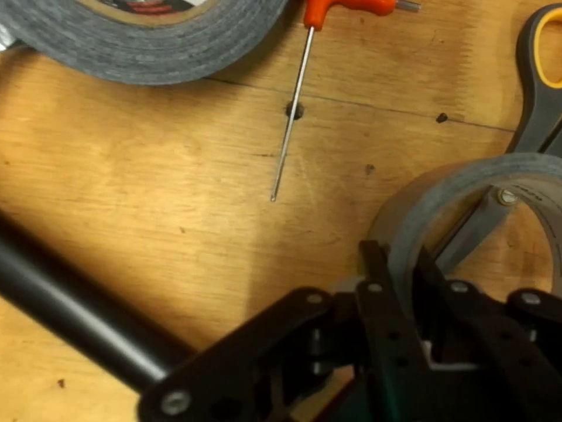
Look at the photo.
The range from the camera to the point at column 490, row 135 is 22.1cm.
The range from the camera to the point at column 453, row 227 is 21.7cm.
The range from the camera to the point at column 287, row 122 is 22.1cm.
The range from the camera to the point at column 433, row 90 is 22.2cm.
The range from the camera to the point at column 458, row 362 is 10.7cm.
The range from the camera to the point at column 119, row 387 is 22.1cm.
